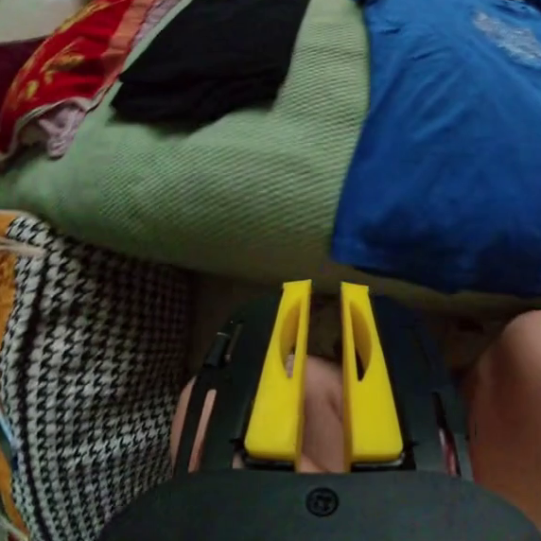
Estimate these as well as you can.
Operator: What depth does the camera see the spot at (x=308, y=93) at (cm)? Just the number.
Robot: 31.0
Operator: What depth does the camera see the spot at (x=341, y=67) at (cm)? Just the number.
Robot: 30.1
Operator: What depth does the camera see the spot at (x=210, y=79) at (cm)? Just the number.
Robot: 34.6
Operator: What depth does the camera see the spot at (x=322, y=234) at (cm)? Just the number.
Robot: 29.7
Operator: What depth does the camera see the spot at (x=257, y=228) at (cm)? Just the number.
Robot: 32.1
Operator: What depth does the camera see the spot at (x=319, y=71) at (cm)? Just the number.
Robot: 31.0
